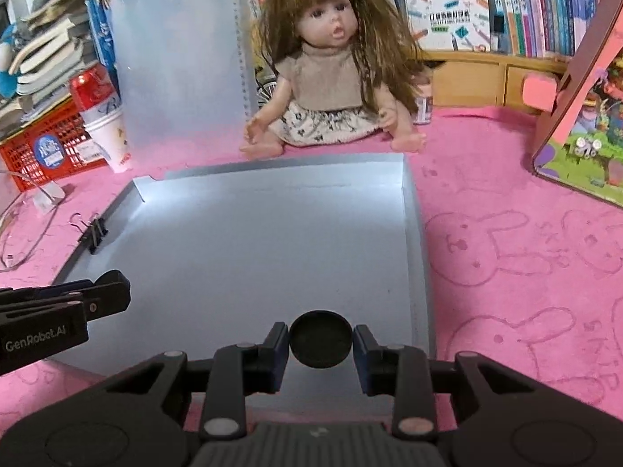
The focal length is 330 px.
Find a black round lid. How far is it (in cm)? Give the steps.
Location: (319, 336)
Edges: (320, 310), (320, 368)
Span in the image = 368 − 310 = 58 px
Actual span ≈ 2.9 cm
Distance from the camera = focal length × actual span / span in the image = 330 × 2.9 / 58 = 16.5 cm
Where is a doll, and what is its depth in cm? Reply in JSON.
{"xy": [342, 52], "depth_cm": 32.7}
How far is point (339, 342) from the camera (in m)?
0.15
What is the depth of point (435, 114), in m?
0.41
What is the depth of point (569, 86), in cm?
23.4
